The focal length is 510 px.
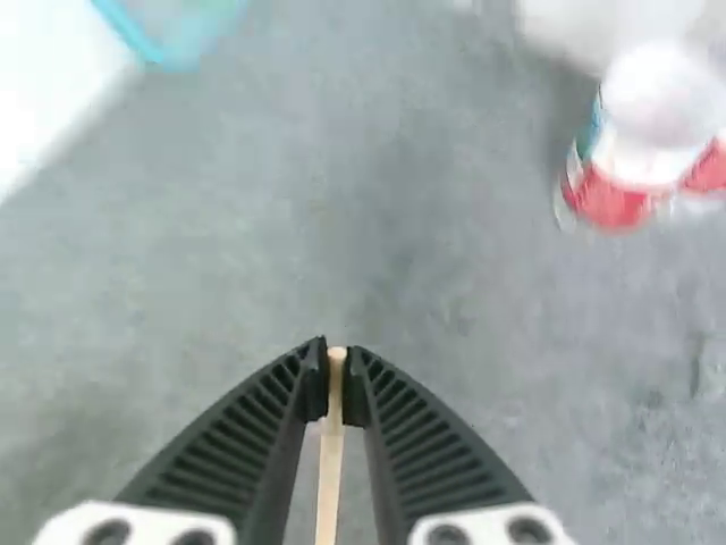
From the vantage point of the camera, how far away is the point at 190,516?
0.244ft

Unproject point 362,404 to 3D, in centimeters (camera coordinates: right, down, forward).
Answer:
(0.1, 3.1, 11.4)

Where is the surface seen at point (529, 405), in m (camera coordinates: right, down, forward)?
(0.111, 0.091, 0.335)

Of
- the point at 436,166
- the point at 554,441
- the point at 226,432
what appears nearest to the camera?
the point at 226,432

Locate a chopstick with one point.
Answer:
[330,477]

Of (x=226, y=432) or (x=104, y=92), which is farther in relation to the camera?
(x=104, y=92)

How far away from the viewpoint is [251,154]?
0.431m

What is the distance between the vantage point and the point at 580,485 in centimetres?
31.6

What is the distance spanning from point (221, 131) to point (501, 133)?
23.3cm

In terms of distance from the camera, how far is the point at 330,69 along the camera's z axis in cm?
44.7

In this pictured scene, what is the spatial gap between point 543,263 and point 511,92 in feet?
0.476

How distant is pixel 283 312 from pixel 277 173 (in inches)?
4.64

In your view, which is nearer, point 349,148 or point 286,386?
point 286,386

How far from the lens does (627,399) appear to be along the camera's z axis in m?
0.329

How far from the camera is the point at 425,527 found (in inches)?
2.92

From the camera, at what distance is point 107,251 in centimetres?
42.2

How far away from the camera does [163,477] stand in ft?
0.274

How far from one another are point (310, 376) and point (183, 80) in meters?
0.429
